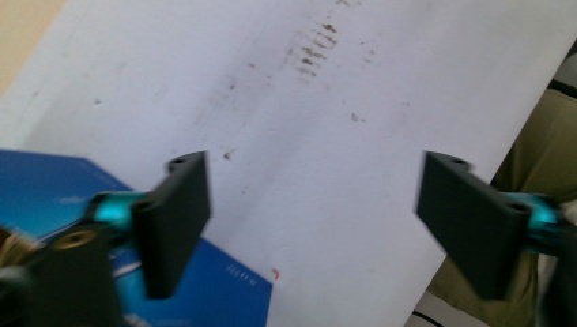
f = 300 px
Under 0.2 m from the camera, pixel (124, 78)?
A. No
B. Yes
A
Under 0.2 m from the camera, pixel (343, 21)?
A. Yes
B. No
B
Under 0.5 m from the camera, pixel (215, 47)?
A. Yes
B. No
A
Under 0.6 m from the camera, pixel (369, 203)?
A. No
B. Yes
B
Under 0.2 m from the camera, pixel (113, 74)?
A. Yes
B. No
B
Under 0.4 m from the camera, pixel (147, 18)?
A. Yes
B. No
A
